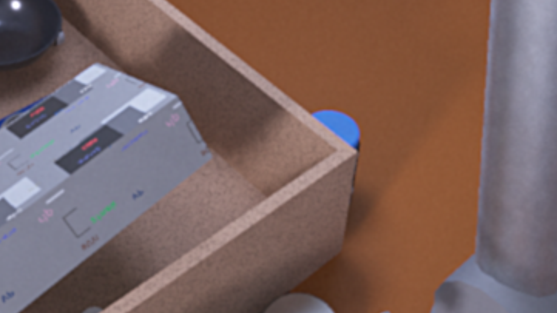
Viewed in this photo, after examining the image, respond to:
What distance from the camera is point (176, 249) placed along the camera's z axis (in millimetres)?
920

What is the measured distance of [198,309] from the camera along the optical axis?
76.2cm

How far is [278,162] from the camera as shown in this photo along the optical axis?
0.908 meters

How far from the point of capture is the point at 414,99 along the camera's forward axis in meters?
1.102
